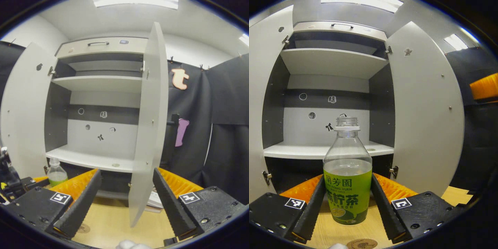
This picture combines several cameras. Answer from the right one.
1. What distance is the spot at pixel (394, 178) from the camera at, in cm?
Around 41.7 cm.
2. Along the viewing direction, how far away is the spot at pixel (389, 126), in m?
It's about 0.489 m away.
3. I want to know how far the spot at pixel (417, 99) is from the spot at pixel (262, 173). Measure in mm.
They're about 537 mm apart.
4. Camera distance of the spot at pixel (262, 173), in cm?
Its depth is about 15.3 cm.
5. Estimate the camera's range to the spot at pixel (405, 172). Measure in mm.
Maybe 371 mm.
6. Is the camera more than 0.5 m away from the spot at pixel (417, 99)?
no
